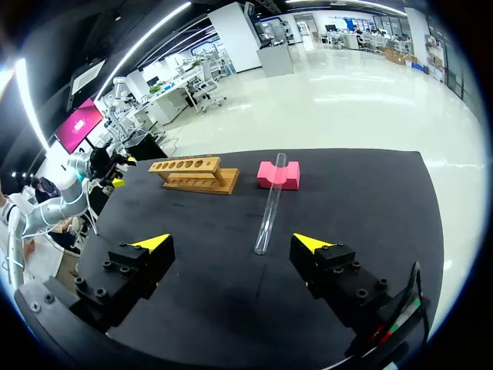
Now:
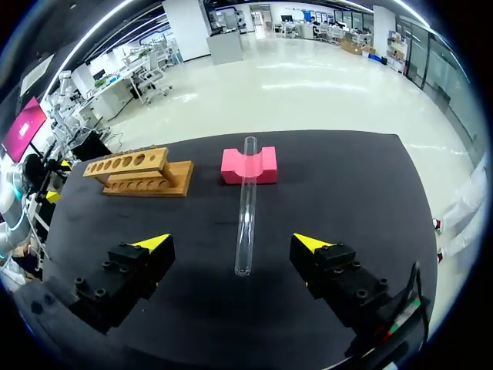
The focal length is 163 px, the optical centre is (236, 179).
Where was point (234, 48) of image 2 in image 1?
[284, 60]
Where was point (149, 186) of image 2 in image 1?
[203, 185]
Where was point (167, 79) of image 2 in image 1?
[221, 90]
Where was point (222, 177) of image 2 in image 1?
[258, 182]
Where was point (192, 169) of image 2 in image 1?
[238, 175]
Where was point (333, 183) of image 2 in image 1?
[346, 193]
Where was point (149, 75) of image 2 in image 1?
[204, 85]
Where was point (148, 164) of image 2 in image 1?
[204, 168]
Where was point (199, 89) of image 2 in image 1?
[252, 100]
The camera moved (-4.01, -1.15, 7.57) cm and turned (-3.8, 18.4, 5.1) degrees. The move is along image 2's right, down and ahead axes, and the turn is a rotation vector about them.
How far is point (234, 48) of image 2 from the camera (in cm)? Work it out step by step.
Same point in image 1: (284, 60)
Lens distortion: too large to triangulate
Depth ≈ 266.9 cm
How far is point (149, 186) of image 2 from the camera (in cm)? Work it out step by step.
Same point in image 1: (203, 185)
Lens distortion: too large to triangulate
Depth ≈ 27.3 cm
